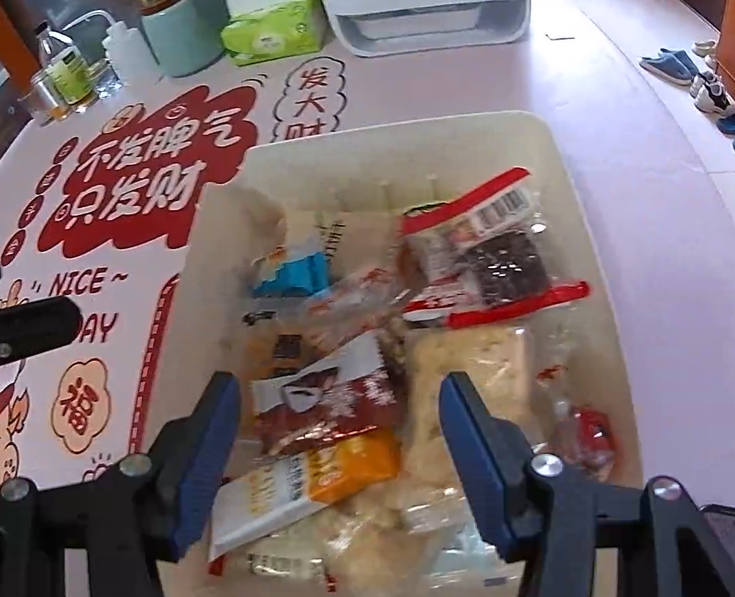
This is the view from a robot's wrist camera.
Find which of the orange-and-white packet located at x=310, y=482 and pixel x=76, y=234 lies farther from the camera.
Pixel x=76, y=234

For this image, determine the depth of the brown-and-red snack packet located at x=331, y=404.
21.6 cm

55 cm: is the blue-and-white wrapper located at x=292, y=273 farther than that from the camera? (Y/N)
N

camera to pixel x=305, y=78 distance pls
49.2 cm

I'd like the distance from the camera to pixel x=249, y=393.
25.2 cm

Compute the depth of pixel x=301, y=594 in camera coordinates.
21.2 cm

